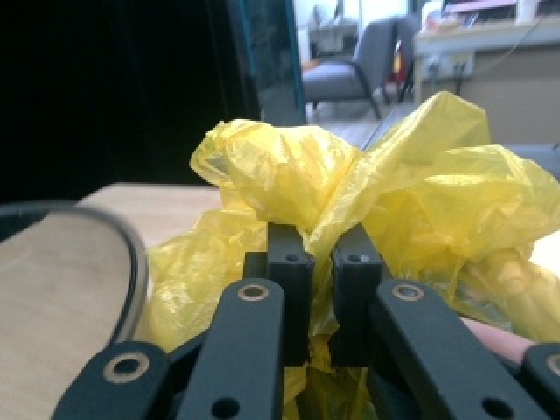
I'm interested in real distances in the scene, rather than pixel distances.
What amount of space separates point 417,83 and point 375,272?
1.510m

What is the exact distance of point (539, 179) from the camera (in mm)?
106

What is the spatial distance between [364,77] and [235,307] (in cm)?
335.1

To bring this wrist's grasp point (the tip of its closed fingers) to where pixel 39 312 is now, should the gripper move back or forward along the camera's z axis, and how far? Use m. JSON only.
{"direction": "forward", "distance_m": 0.242}

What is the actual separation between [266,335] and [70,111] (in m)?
1.473

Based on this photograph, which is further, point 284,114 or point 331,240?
point 284,114

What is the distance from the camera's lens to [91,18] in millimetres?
1295

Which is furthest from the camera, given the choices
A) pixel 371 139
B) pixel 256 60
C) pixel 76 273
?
pixel 371 139

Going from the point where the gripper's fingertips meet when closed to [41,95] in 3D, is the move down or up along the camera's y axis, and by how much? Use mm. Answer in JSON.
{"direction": "up", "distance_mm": 373}

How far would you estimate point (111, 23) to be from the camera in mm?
1314

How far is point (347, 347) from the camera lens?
83 millimetres

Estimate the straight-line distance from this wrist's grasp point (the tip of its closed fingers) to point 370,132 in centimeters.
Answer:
295.2

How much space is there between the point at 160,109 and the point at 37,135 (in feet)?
1.483

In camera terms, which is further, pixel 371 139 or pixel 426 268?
pixel 371 139

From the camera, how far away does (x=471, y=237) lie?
110mm

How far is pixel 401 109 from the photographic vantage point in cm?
335.8

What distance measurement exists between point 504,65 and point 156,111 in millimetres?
1277

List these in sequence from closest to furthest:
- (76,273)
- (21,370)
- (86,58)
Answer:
(21,370)
(76,273)
(86,58)

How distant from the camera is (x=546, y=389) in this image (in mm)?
51

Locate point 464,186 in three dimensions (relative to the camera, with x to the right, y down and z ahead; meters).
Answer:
(0.051, -0.007, 0.105)

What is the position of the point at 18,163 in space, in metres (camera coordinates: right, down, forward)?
(-0.807, -0.143, 1.161)

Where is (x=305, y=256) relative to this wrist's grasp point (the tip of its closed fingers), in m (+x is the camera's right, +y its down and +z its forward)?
(-0.003, 0.004, -0.029)

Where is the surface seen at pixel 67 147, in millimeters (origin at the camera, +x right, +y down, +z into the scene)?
(-731, -213, 1297)

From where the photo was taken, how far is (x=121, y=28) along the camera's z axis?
1321mm

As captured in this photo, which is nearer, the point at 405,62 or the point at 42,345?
the point at 42,345

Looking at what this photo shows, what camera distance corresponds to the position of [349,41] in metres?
4.472
